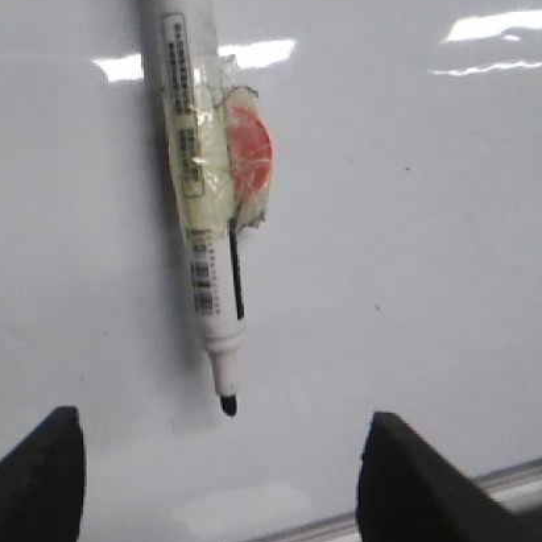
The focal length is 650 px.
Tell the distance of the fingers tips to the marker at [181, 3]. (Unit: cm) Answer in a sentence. The gap is 10.6 centimetres.
